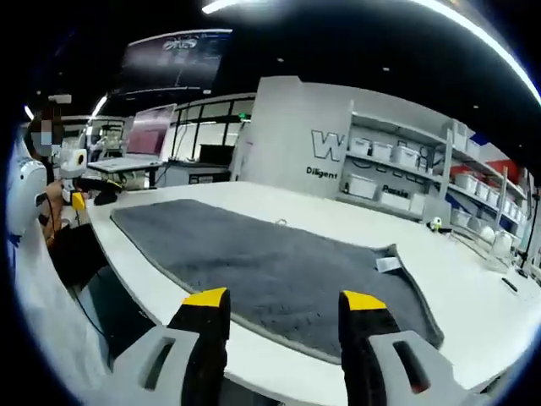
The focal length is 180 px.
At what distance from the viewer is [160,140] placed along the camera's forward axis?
1.840ft

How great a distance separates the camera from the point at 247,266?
276mm

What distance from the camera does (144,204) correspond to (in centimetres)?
46.3

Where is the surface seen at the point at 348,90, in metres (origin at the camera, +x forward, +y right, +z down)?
(2.417, 1.171, -2.059)

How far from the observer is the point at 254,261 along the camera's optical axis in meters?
0.29

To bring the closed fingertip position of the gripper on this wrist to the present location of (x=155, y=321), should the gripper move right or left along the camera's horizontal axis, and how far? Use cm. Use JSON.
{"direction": "left", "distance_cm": 15.3}

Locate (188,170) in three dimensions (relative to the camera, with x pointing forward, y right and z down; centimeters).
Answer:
(217.1, -124.7, -54.7)

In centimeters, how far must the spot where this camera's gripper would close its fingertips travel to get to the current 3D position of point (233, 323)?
10.3

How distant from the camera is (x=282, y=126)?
2.85 meters

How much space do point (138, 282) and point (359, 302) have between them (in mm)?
262

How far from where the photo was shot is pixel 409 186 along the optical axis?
2338 millimetres

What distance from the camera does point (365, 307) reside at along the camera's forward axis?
80 millimetres

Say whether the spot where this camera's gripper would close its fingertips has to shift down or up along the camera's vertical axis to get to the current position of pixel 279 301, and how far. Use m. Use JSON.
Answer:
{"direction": "down", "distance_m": 0.061}

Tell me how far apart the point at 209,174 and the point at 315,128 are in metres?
1.88

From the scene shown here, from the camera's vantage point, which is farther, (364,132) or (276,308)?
(364,132)

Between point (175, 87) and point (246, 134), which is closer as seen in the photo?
point (175, 87)

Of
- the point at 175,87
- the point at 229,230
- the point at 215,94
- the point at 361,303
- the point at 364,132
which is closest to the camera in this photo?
the point at 361,303

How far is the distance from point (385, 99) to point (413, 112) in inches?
22.07

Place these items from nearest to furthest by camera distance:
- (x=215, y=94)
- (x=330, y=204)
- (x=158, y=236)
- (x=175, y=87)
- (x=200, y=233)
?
(x=158, y=236), (x=200, y=233), (x=175, y=87), (x=330, y=204), (x=215, y=94)

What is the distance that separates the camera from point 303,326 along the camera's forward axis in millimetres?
172

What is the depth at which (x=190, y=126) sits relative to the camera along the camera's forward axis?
428.4cm

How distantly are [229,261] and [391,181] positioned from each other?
2910 mm

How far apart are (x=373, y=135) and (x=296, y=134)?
129.1 cm

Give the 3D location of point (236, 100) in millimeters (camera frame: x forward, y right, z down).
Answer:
(3693, -1084, -2703)

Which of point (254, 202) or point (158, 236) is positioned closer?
point (158, 236)

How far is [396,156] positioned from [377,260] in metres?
2.23

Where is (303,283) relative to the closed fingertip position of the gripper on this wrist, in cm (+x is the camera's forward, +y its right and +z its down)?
(12.5, 2.4, 5.5)
